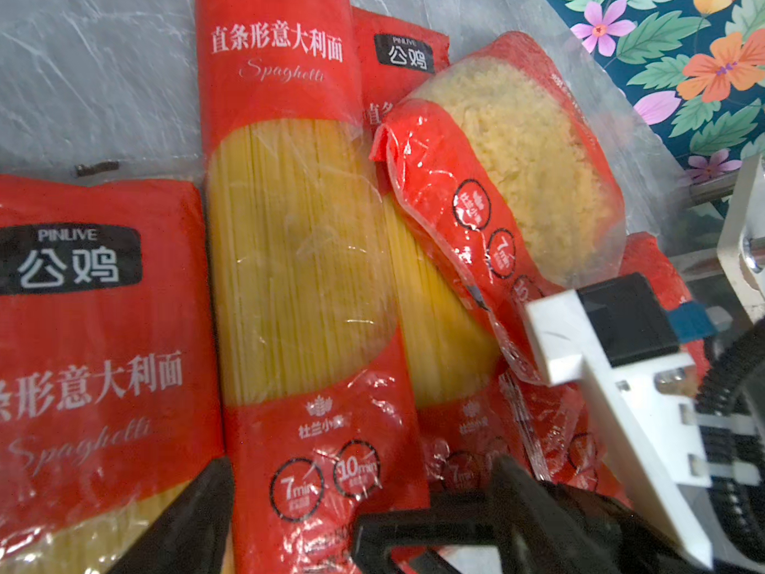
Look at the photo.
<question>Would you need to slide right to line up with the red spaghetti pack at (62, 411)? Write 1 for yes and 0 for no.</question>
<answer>0</answer>
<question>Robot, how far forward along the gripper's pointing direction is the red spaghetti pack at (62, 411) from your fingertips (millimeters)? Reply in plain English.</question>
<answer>21 mm in the pointing direction.</answer>
